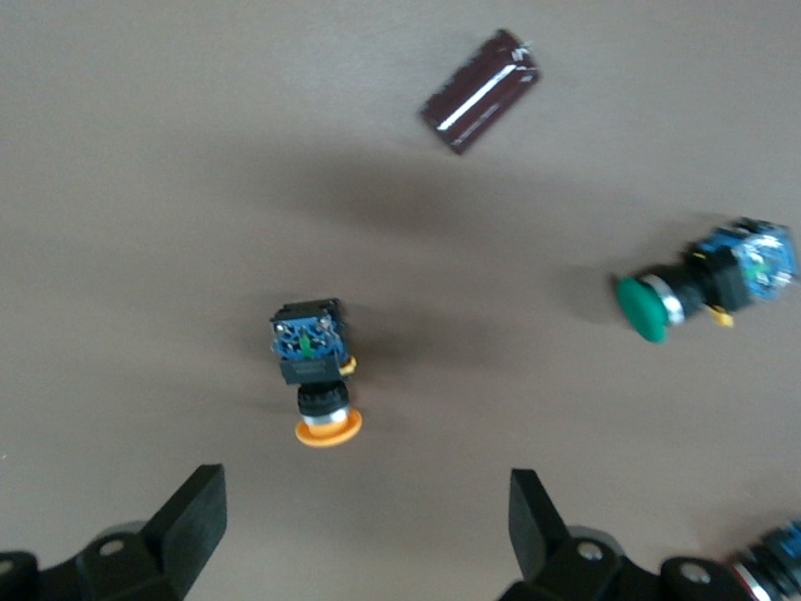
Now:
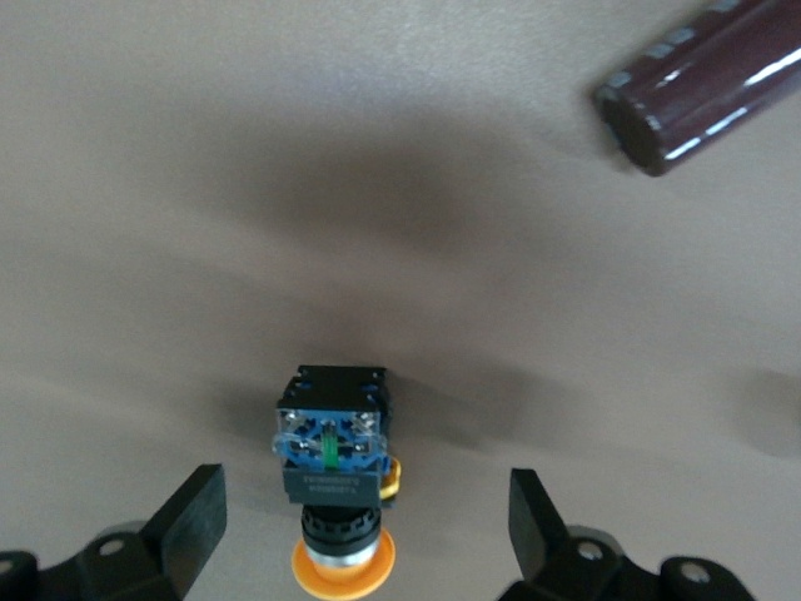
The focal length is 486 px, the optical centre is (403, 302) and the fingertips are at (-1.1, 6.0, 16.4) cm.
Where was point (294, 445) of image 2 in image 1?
[284, 344]
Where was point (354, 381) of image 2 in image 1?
[317, 305]
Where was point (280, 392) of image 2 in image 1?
[271, 316]
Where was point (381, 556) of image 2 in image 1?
[350, 420]
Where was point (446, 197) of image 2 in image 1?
[356, 184]
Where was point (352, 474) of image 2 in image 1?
[320, 358]
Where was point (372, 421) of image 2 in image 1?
[327, 323]
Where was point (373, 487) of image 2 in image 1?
[334, 366]
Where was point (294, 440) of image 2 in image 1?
[283, 341]
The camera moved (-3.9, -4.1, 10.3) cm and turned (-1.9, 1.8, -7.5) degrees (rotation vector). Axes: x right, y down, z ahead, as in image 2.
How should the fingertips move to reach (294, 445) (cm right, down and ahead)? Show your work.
Same point in image 1: (284, 344)
Lens distortion: small
Without the rotation = (284, 344) rotated by (1.9, -1.8, 7.5) degrees = (264, 311)
Shift in y = 311 - 445 = -134 px
Pixels from centre = 311 - 302 = 9 px
Depth = (focal length · move down - pixels from centre · move ahead) / shift = (486 · (-4.1) - 9 · 10.3) / (-134) = (-1992.6 - 92.7) / (-134) = -2085.3 / (-134) = 15.6 cm
Right of the camera = (x - centre x) · depth / focal length = (294 - 403) · 15.6 / 486 = -3.5 cm
Down from the camera = (y - centre y) · depth / focal length = (445 - 302) · 15.6 / 486 = 4.6 cm
From the fingertips = (right, down, depth) - fingertips = (-3.5, 4.6, 15.6) - (-1.1, 6.0, 16.4) = (-2.4, -1.4, -0.8) cm
Between the fingers? maybe
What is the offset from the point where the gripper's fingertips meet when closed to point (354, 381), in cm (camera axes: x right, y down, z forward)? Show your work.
Same point in image 1: (317, 305)
Lens distortion: small
Without the rotation = (317, 305) rotated by (1.9, -1.8, 7.5) degrees = (303, 277)
Shift in y = 277 - 381 = -104 px
Pixels from centre = 277 - 302 = -25 px
Depth = (focal length · move down - pixels from centre · move ahead) / shift = (486 · (-4.1) - (-25) · 10.3) / (-104) = (-1992.6 - (-257.5)) / (-104) = -1735.1 / (-104) = 16.7 cm
Right of the camera = (x - centre x) · depth / focal length = (354 - 403) · 16.7 / 486 = -1.7 cm
Down from the camera = (y - centre y) · depth / focal length = (381 - 302) · 16.7 / 486 = 2.7 cm
From the fingertips = (right, down, depth) - fingertips = (-1.7, 2.7, 16.7) - (-1.1, 6.0, 16.4) = (-0.6, -3.3, 0.3) cm
Between the fingers? no
